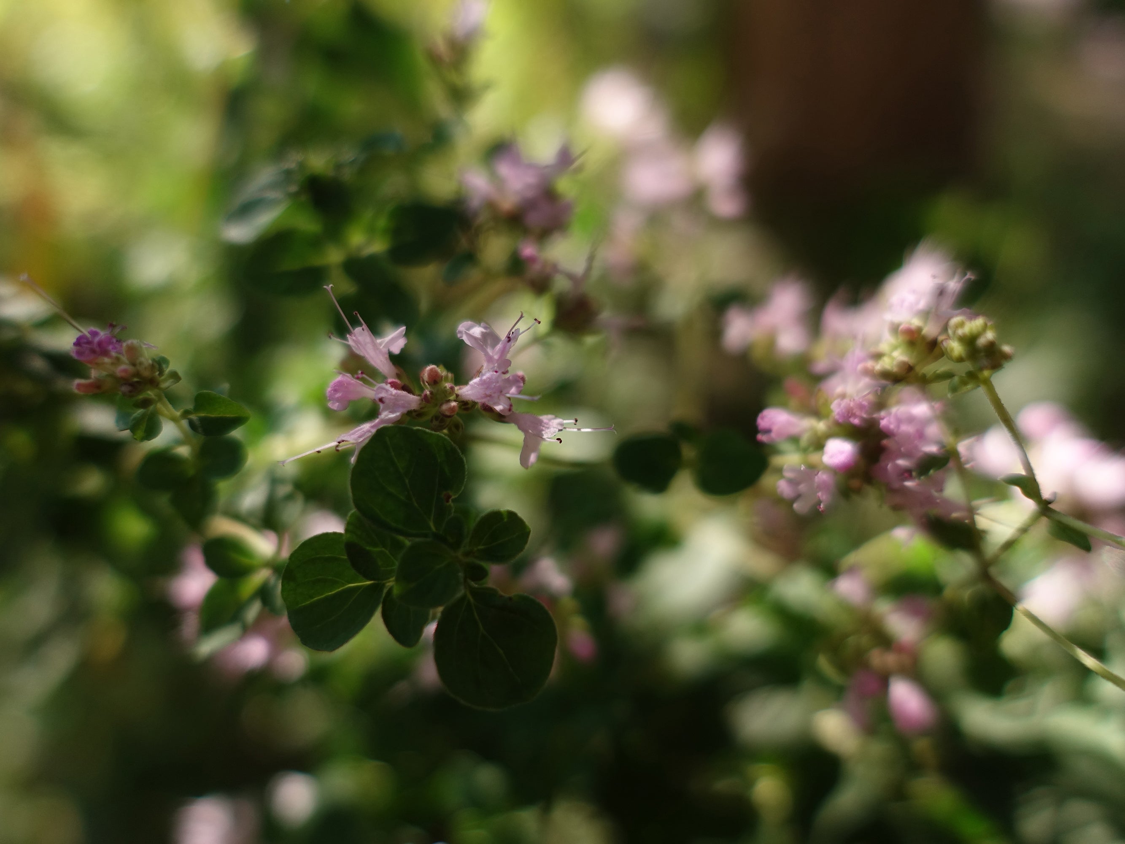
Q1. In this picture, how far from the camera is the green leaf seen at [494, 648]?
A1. 3.5 inches.

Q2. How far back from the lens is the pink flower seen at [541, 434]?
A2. 3.7 inches.

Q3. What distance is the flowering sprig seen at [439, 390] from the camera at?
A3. 3.8 inches.

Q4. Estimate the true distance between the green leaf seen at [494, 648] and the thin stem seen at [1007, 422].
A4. 2.1 inches.

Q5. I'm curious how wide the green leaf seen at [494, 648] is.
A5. 0.4 inches.

